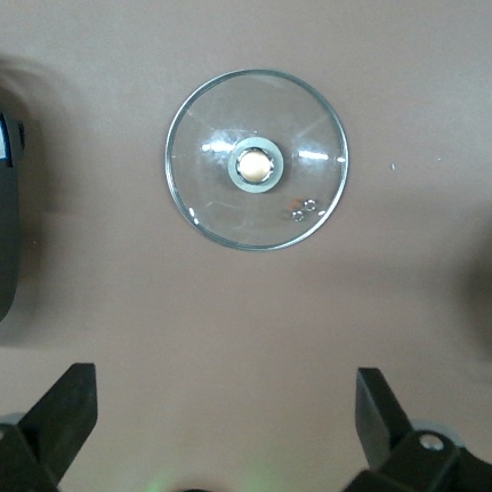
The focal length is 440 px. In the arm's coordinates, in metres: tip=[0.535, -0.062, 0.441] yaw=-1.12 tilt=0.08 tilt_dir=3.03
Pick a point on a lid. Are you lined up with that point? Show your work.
Lid: at (257, 147)
Going straight down, the gripper lands at: (261, 217)
Error right in the picture ≈ -0.002 m
Error up in the picture ≈ 0.093 m
Picture right, in the arm's axes = (cos(yaw), sin(yaw)) = (cos(-1.12), sin(-1.12)) = (0.436, -0.900)
Picture up, in the arm's axes = (-sin(yaw), cos(yaw)) = (0.900, 0.436)
Move = error right × picture right + error up × picture up = -0.002 × (0.436, -0.900) + 0.093 × (0.900, 0.436) = (0.083, 0.042) m
Target = tip + move = (0.535, -0.062) + (0.083, 0.042) = (0.618, -0.020) m
Distance to move = √(0.083² + 0.042²) = 0.093 m
Lined up (within 0.02 m)? 0.093 ≥ 0.02, so no
